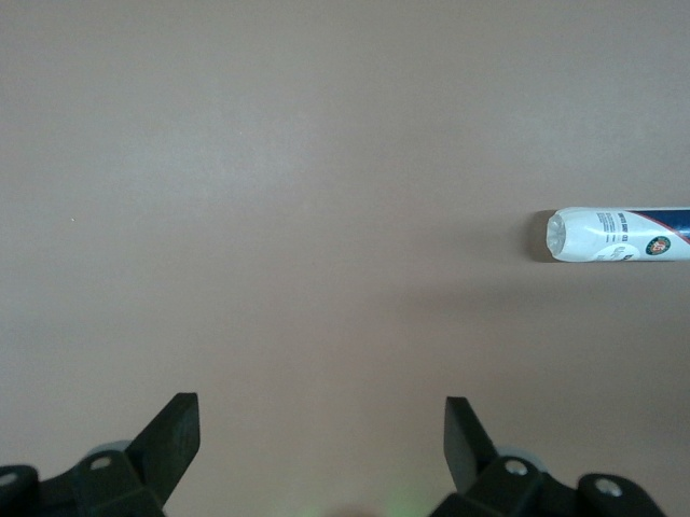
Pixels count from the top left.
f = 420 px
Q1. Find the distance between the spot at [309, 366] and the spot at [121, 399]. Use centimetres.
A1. 31.2 cm

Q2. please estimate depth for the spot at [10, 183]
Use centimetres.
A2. 61.1 cm

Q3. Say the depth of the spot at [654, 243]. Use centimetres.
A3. 53.8 cm

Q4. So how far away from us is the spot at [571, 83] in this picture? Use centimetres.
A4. 57.4 cm

